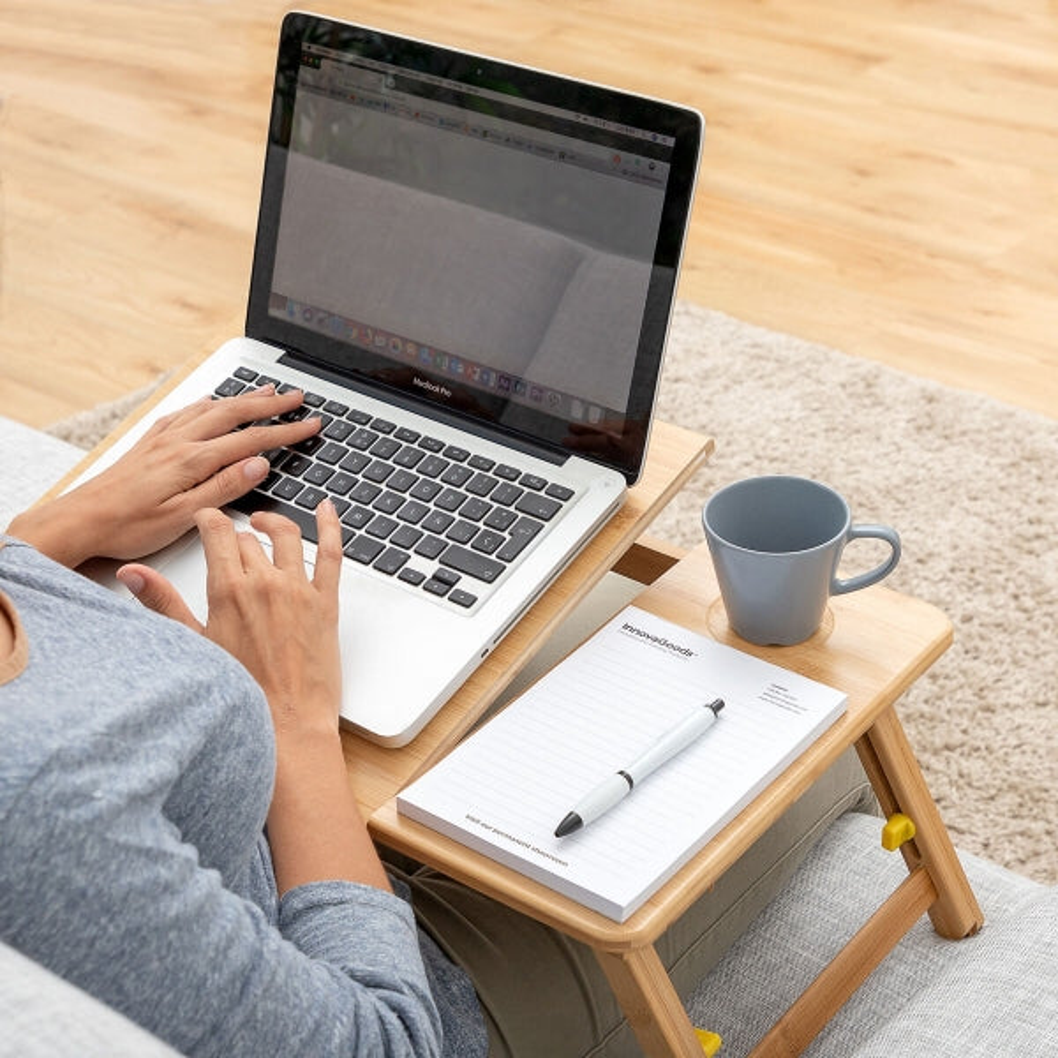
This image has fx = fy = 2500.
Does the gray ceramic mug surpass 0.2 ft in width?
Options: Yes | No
Yes

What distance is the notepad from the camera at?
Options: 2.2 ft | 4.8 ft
4.8 ft

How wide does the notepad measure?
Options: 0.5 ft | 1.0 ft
0.5 ft

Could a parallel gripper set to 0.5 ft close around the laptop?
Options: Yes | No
No

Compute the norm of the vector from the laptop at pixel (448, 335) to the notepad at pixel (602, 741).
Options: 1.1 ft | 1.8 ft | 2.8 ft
1.1 ft

